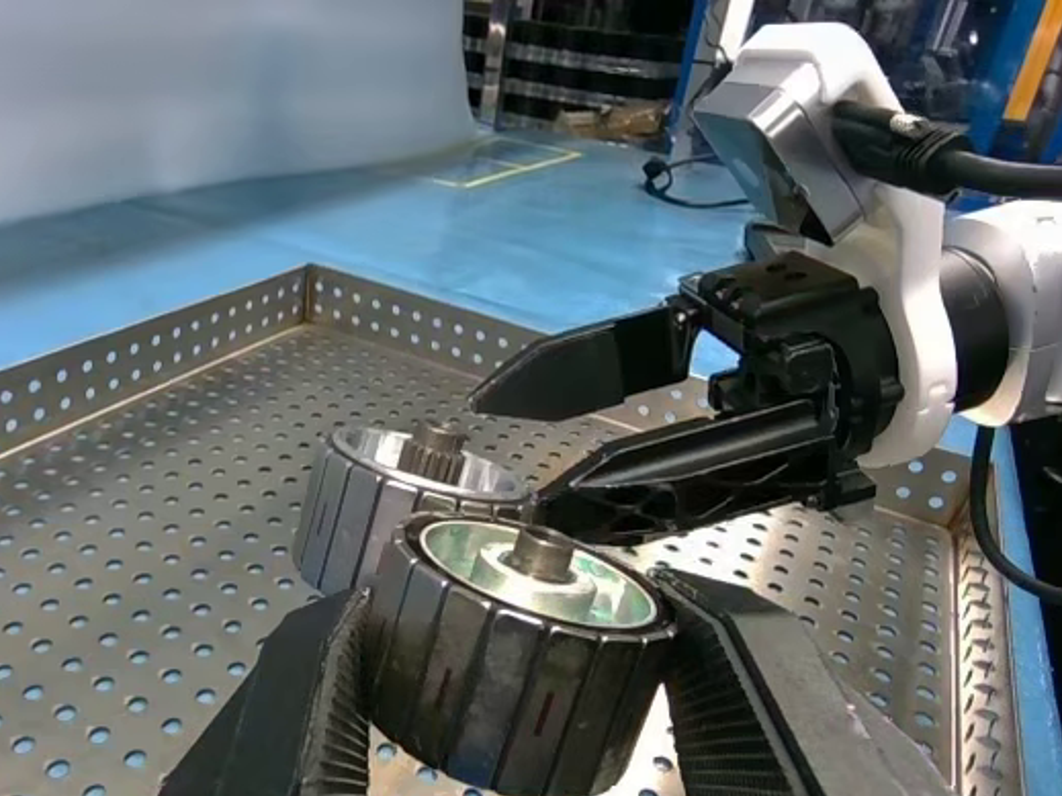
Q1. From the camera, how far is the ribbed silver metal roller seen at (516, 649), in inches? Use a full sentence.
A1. The camera sees the ribbed silver metal roller seen at (516, 649) at a depth of 3.2 inches.

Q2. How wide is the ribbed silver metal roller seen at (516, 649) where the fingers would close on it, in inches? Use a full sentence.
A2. The real-world width of the ribbed silver metal roller seen at (516, 649) is close to 1.3 inches.

